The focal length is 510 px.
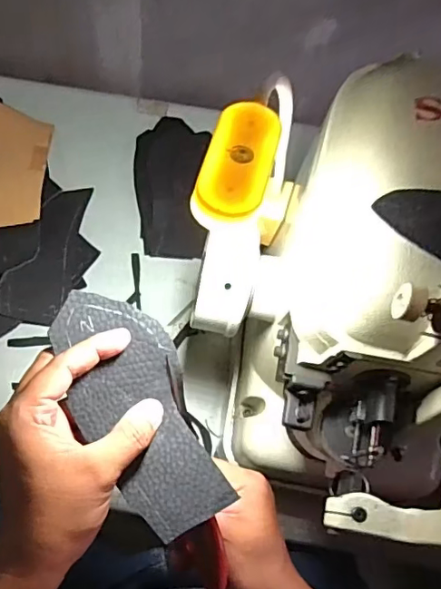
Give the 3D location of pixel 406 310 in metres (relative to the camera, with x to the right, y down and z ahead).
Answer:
(0.098, 0.014, 0.305)

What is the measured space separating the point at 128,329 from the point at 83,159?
392mm

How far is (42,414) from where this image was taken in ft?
0.96

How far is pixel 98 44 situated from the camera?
1.30m

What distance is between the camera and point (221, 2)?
1.34m

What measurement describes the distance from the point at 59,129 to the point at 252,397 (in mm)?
424

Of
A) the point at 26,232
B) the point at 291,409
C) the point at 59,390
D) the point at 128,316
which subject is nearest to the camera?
the point at 59,390

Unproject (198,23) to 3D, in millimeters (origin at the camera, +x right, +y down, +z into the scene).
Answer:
(-70, -584, 1367)

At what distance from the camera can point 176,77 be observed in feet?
4.72

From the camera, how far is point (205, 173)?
26.7 centimetres

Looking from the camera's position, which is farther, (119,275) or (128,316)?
(119,275)

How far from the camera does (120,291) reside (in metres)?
0.61

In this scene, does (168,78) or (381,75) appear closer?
(381,75)

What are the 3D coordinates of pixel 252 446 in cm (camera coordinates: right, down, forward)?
(3.0, 14.1, 46.6)

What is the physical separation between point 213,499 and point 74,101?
0.56 m

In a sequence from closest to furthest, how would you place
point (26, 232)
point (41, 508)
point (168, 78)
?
point (41, 508) → point (26, 232) → point (168, 78)

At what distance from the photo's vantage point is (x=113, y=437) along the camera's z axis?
0.999 ft

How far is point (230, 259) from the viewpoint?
405 millimetres

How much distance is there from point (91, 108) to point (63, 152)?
7.2 cm

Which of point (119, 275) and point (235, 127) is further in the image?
point (119, 275)

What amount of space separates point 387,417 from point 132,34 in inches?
46.08

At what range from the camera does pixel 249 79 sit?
4.690 feet

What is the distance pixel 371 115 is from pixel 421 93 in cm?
3.2
